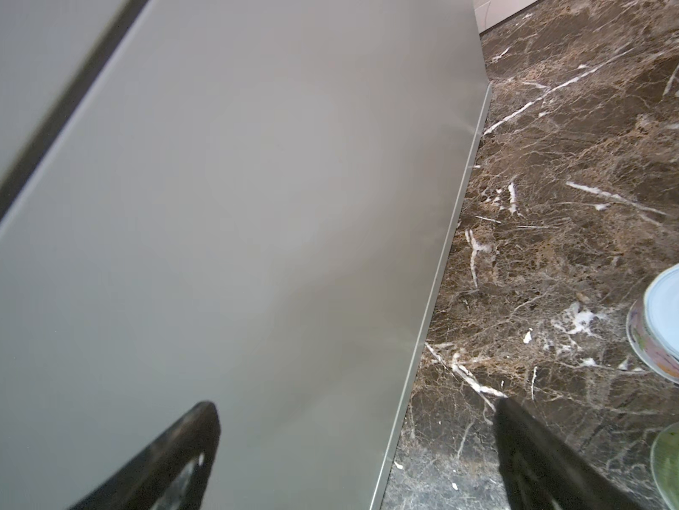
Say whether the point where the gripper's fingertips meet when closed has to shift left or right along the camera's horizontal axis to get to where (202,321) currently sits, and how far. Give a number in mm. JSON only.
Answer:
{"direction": "left", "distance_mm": 66}

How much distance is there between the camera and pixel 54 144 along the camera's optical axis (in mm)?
89

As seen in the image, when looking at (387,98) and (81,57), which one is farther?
(387,98)

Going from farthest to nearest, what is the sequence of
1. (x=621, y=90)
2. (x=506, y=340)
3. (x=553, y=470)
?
(x=621, y=90)
(x=506, y=340)
(x=553, y=470)

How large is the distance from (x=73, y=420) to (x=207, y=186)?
9.0cm

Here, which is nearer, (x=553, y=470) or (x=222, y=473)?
(x=553, y=470)

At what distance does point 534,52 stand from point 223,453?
21.49 inches

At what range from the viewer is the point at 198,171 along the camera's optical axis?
0.121m

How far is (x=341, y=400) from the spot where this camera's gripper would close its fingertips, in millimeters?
138

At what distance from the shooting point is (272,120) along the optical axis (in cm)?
14.3

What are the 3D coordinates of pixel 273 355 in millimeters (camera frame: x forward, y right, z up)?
(166, -37, -54)

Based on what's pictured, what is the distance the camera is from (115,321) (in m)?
0.108

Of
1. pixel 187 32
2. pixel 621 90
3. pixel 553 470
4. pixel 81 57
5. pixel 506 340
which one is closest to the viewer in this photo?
pixel 553 470

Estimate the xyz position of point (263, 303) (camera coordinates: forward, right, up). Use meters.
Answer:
(0.156, -0.040, -0.024)

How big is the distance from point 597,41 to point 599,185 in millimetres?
199

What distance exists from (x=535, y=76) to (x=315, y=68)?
1.225 feet

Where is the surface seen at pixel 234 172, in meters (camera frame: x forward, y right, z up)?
(0.133, -0.047, 0.035)

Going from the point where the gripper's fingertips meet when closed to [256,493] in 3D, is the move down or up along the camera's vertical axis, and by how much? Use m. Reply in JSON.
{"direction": "down", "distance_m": 0.079}

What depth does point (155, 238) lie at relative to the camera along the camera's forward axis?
0.114 meters

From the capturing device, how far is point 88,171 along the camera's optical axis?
0.315 feet

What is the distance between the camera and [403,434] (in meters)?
0.305

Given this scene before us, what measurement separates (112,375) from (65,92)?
0.089 m

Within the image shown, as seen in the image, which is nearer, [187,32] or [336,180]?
[187,32]

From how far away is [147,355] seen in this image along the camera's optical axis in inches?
4.63

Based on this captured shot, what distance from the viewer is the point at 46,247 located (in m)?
0.092

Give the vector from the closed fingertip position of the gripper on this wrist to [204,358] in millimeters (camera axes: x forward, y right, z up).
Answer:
(41, -66, 5)

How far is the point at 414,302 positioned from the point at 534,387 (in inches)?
5.08
